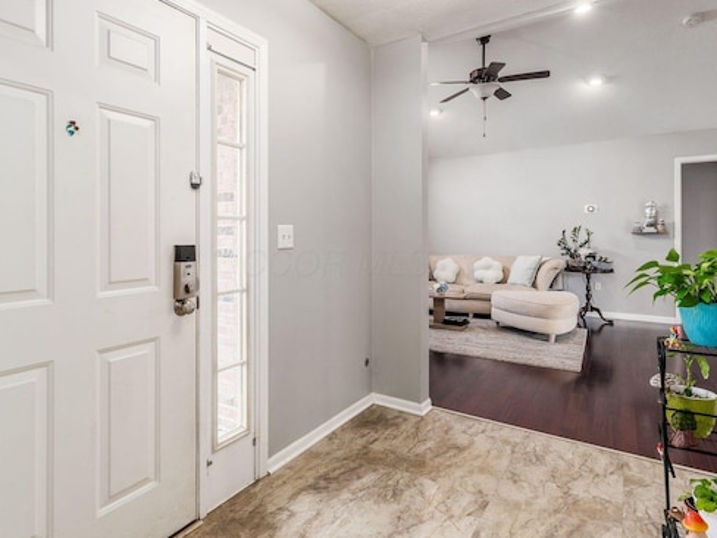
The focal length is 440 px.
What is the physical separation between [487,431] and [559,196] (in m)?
5.06

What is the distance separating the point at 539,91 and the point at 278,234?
14.7 ft

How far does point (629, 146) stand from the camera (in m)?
6.19

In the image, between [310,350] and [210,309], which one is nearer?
[210,309]

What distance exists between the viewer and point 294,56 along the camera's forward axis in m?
2.23

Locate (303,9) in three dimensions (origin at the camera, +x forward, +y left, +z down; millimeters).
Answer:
(2276, 296, -1371)

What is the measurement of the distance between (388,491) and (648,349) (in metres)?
3.93

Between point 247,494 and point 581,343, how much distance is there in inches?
162

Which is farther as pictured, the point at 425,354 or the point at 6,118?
the point at 425,354

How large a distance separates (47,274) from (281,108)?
1321mm

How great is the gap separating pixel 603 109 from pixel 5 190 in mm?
6254

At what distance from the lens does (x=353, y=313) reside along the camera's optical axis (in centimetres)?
279

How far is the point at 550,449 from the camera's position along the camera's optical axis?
8.03ft

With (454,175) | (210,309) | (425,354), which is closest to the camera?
(210,309)

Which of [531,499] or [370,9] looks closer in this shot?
[531,499]

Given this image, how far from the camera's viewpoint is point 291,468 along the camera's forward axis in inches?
86.2

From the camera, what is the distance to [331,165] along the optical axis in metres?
2.52

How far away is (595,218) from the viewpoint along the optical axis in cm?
646

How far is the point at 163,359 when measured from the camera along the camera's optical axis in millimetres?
1608

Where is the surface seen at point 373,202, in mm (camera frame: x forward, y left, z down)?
(2931, -96, -449)

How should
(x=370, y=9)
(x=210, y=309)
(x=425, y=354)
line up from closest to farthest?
(x=210, y=309)
(x=370, y=9)
(x=425, y=354)

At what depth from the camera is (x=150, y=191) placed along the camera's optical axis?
153 cm

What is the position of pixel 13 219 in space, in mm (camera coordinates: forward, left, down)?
(1185, 978, -140)
